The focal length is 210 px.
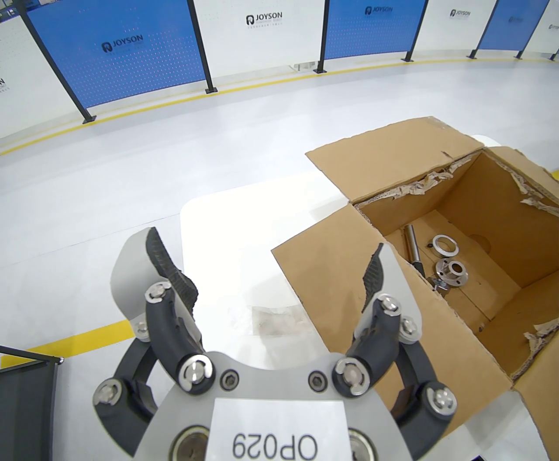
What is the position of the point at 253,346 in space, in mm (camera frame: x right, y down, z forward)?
(-27, 172, 320)

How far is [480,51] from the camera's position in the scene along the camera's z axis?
9.645ft

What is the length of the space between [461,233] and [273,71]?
2.852 metres

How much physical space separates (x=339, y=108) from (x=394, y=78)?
1113 millimetres

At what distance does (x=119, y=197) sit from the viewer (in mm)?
1472

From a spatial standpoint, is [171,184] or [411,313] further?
[171,184]

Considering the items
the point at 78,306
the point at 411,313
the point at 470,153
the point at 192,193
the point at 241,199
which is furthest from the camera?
the point at 192,193

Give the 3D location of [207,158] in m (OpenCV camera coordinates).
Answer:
(-0.508, -0.615, 1.670)

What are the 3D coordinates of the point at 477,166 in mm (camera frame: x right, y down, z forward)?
(379, -126, 358)

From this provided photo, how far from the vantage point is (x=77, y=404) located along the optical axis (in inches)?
31.12

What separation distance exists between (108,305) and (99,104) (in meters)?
2.374

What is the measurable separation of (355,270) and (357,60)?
3.533 m

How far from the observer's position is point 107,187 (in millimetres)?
1542

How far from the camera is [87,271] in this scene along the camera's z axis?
114.7 cm

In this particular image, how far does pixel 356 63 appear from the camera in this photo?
2.658 meters

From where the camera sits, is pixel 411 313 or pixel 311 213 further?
pixel 311 213

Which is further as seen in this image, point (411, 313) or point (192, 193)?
point (192, 193)

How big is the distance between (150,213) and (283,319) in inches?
52.96

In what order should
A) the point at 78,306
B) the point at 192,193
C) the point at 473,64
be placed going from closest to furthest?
the point at 78,306
the point at 192,193
the point at 473,64

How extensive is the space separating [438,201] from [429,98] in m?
2.613

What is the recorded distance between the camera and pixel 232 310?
353mm

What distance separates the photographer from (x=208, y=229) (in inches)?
17.88

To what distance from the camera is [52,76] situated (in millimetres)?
1797
